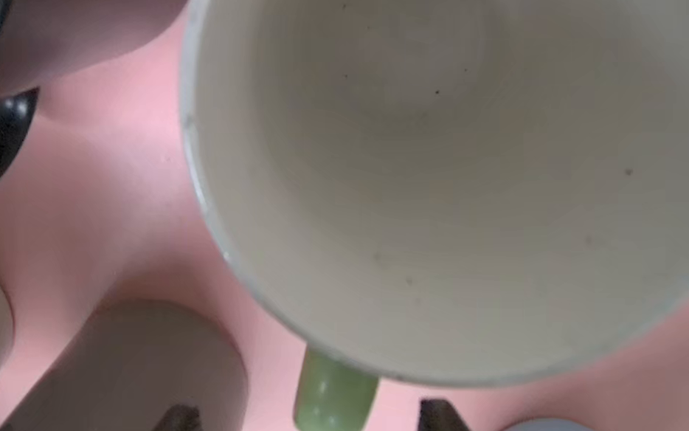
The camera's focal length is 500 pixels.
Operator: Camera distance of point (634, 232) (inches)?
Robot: 3.4 in
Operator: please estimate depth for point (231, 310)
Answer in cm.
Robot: 20.2 cm
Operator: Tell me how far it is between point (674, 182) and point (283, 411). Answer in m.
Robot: 0.179 m
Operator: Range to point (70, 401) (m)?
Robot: 0.153 m
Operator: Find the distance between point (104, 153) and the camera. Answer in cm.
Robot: 17.6 cm
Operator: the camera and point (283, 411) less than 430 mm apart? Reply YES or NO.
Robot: YES
